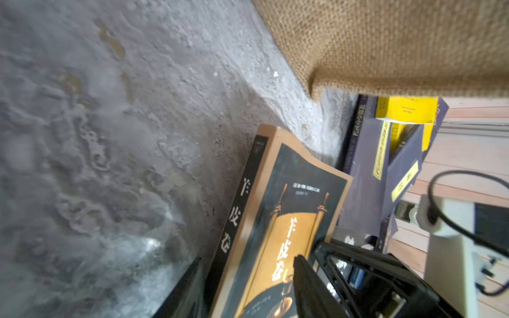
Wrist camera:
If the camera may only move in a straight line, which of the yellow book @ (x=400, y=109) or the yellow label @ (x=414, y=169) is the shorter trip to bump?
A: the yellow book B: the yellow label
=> A
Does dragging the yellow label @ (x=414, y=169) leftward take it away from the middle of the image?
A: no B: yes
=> A
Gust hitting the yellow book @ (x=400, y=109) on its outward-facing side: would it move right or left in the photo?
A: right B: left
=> B
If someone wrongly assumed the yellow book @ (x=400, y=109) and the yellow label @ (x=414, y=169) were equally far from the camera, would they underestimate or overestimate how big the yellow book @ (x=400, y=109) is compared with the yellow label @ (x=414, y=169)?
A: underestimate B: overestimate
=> B
